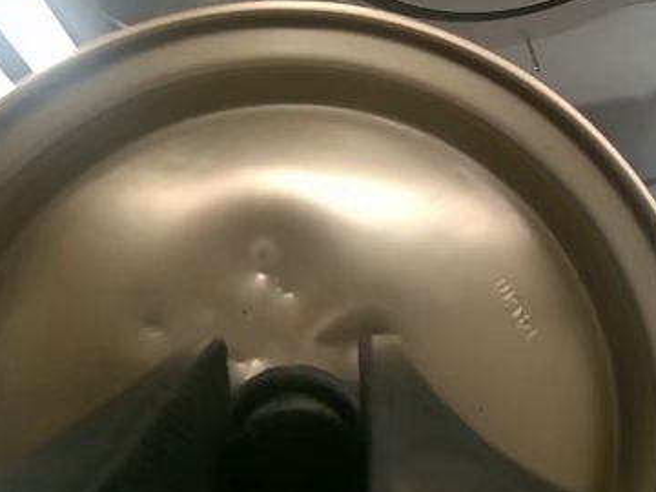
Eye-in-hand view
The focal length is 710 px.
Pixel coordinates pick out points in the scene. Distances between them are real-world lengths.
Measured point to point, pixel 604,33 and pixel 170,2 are 136 centimetres apart.
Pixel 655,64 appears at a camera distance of 170 centimetres.
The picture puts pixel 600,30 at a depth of 176 centimetres.
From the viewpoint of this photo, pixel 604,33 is 175 centimetres away.
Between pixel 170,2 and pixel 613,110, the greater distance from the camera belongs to pixel 170,2.
